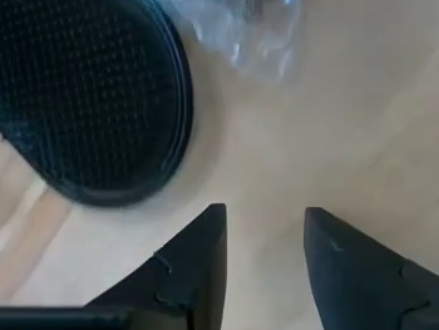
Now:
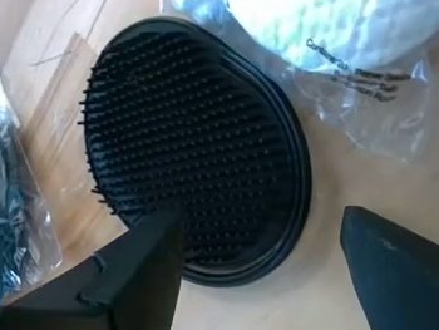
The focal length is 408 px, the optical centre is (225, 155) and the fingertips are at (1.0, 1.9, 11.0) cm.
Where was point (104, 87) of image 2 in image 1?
out of view
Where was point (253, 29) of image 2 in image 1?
out of view
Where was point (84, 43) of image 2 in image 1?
out of view
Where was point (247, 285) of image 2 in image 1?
[137, 206]
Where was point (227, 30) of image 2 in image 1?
out of view
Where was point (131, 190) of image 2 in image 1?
[21, 116]
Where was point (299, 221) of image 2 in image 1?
[182, 141]
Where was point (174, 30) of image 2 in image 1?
out of view
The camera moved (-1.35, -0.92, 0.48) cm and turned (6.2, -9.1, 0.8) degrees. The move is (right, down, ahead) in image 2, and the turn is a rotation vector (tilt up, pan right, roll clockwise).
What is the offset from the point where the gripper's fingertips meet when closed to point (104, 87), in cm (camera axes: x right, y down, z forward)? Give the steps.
In image 1: out of view, so can't triangulate
Depth ≈ 14.3 cm
Right of the camera = (x - centre x) × depth / focal length = (104 - 225) × 14.3 / 408 = -4.2 cm
Down from the camera = (y - centre y) × depth / focal length = (87 - 155) × 14.3 / 408 = -2.4 cm
Offset = (right, down, depth) - fingertips = (-4.2, -2.4, 14.3) - (1.0, 1.9, 11.0) = (-5.2, -4.3, 3.3) cm
Would closing now pinch that exact spot? no
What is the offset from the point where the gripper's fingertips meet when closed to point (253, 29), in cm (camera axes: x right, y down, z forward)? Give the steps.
In image 1: out of view, so can't triangulate
Depth ≈ 9.2 cm
Right of the camera = (x - centre x) × depth / focal length = (253 - 225) × 9.2 / 408 = 0.6 cm
Down from the camera = (y - centre y) × depth / focal length = (29 - 155) × 9.2 / 408 = -2.8 cm
Offset = (right, down, depth) - fingertips = (0.6, -2.8, 9.2) - (1.0, 1.9, 11.0) = (-0.4, -4.7, -1.8) cm
Would closing now pinch that exact spot? no
